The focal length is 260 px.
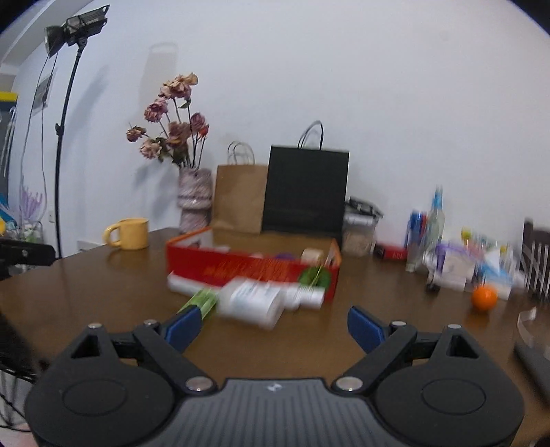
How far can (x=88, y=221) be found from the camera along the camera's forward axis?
3.849 feet

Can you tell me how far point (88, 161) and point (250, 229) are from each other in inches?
42.53

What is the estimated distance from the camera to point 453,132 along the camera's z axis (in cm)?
70.4

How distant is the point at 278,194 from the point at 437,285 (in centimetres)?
53.8

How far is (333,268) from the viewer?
16.70 inches

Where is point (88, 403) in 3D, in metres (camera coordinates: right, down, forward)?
(-0.043, 0.035, 0.038)

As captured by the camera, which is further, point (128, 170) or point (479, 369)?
point (128, 170)

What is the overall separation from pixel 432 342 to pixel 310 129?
882 mm

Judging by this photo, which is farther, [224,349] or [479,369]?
[224,349]

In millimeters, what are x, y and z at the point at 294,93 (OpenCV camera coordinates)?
(68, -567, 813)

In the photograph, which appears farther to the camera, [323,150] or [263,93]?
[263,93]

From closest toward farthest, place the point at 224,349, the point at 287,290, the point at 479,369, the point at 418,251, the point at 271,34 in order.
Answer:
the point at 479,369
the point at 224,349
the point at 287,290
the point at 418,251
the point at 271,34

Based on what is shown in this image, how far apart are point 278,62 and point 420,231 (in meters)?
0.811

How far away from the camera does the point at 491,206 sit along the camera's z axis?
28.31 inches

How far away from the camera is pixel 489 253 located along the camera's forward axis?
1.776ft

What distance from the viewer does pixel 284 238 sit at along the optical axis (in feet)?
2.158

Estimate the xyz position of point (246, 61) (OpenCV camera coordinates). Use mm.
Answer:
(-115, -749, 817)

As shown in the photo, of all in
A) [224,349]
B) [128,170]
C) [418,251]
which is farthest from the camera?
[128,170]

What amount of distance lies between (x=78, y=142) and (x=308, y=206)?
4.631ft

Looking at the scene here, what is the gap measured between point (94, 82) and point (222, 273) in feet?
5.047

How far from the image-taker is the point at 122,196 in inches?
42.45

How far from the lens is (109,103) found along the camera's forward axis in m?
0.994

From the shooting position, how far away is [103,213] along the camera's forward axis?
44.50 inches
